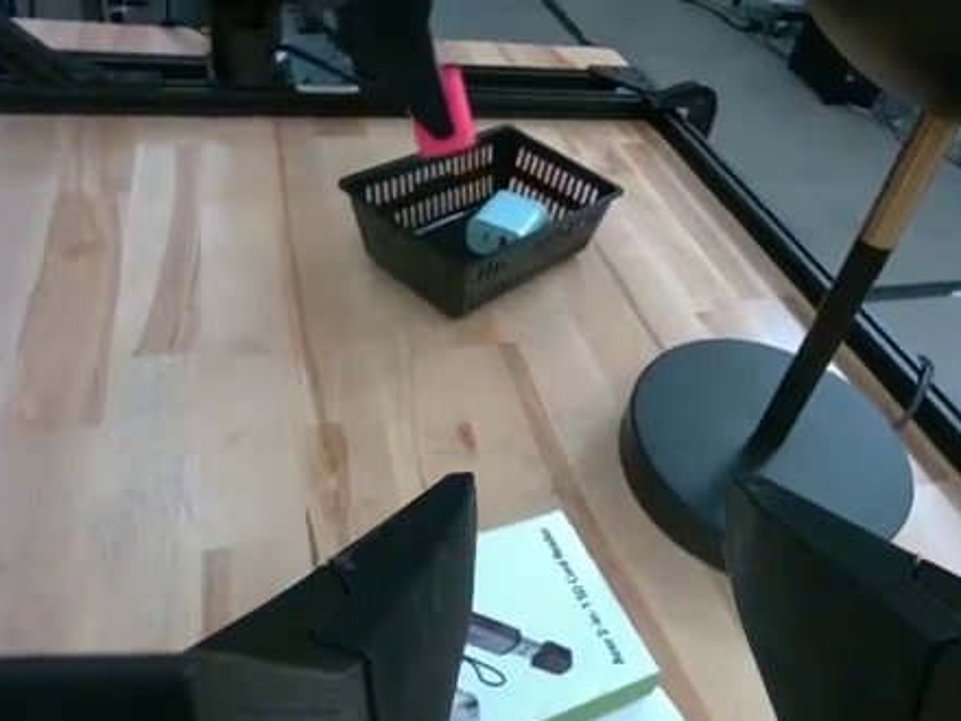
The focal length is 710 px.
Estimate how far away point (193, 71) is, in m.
0.580
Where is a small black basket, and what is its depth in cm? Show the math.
Position in the image: (422, 195)
Edge pixels: (373, 259), (586, 169)
Size in pixels = sqrt((586 - 373)^2 + (259 - 169)^2) = 231 px
True size ≈ 16.1 cm
Depth = focal length * true size / size in pixels = 710 * 16.1 / 231 = 49.5 cm
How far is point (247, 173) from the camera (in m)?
0.515
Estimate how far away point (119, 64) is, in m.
0.559
